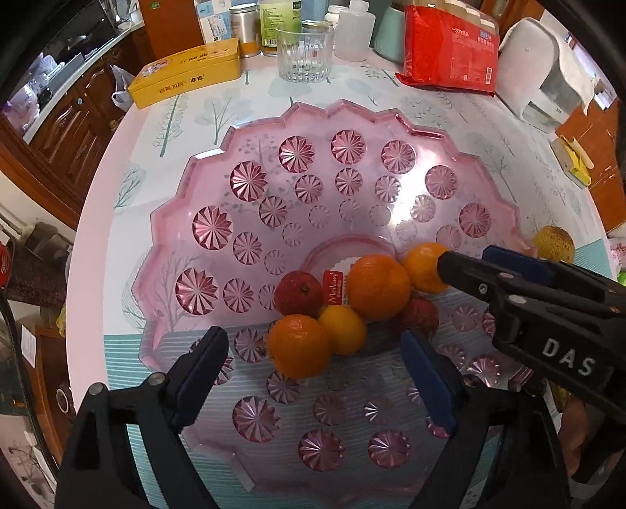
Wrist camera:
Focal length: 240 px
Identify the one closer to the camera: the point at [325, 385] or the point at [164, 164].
point at [325, 385]
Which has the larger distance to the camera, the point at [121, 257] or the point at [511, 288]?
point at [121, 257]
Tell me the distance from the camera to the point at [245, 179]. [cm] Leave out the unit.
16.1
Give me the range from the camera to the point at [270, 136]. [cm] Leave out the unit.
16.0
